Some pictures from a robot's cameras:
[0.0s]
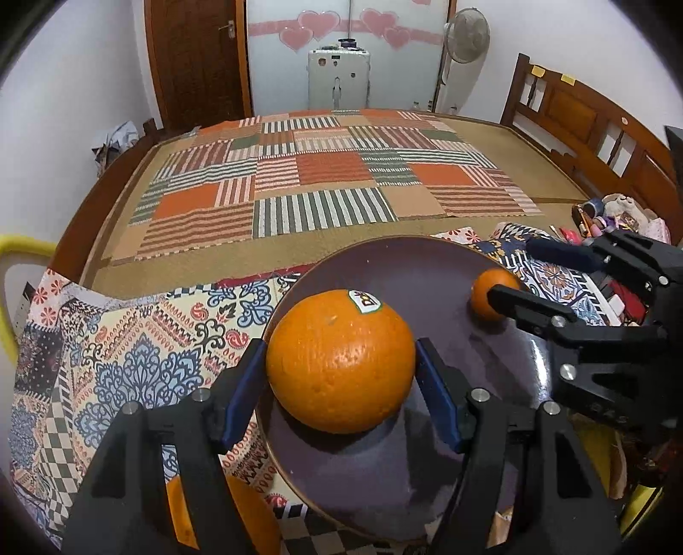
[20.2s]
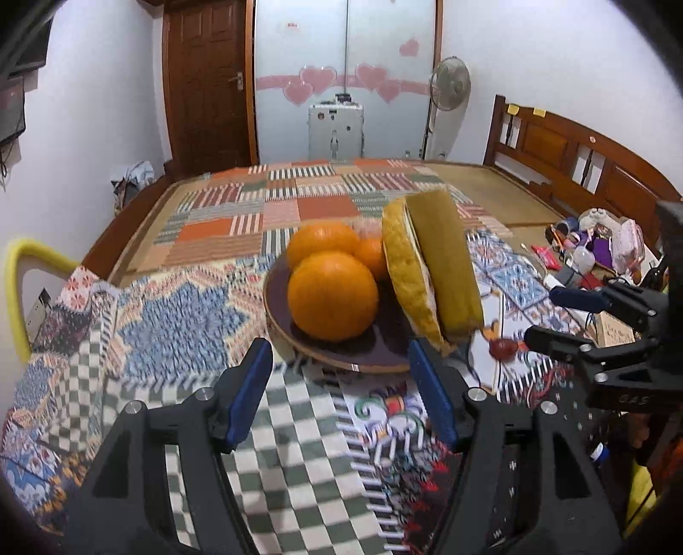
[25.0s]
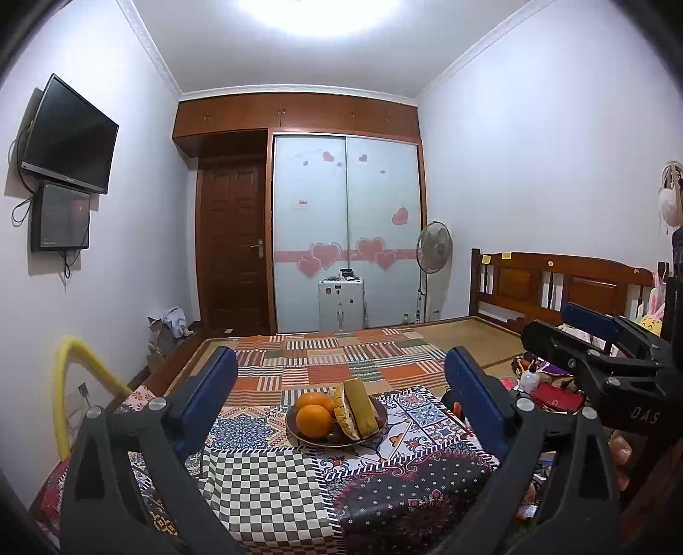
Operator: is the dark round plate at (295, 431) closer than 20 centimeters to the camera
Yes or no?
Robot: no
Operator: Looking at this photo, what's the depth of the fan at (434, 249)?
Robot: 202.4 centimeters
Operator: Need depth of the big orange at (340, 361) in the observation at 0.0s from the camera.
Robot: 8.6 centimeters
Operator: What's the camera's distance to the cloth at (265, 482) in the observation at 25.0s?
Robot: 29.2 centimeters
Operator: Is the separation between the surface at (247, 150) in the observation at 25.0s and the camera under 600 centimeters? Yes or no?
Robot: yes
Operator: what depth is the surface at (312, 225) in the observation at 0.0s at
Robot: 50.3 centimeters
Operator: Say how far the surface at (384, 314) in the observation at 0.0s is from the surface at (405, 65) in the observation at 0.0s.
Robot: 213.2 centimeters
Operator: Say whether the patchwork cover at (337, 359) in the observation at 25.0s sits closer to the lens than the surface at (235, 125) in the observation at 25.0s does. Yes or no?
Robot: yes
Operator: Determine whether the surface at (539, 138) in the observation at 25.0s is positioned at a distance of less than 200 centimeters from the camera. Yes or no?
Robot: yes
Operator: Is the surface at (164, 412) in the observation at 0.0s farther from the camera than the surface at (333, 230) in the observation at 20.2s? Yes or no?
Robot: no
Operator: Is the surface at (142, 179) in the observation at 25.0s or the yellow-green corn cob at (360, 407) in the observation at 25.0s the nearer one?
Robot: the yellow-green corn cob at (360, 407) in the observation at 25.0s
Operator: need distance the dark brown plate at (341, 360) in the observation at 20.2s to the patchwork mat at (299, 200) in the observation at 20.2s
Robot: 75.8 centimeters
